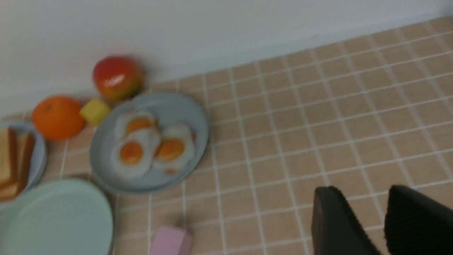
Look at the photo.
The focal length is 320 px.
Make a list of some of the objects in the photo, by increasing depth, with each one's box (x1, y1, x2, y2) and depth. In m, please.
light green plate: [0, 179, 113, 255]; 0.457 m
fried egg: [154, 122, 195, 174]; 0.477 m
fried egg: [111, 129, 161, 180]; 0.480 m
bread slice: [0, 127, 18, 188]; 0.497 m
orange fruit: [32, 96, 85, 141]; 0.509 m
red apple: [92, 56, 145, 102]; 0.516 m
fried egg: [115, 110, 158, 140]; 0.524 m
yellow cube: [80, 99, 111, 126]; 0.525 m
gray plate: [0, 121, 47, 211]; 0.525 m
bread slice: [0, 133, 35, 201]; 0.527 m
gray plate: [90, 93, 209, 193]; 0.534 m

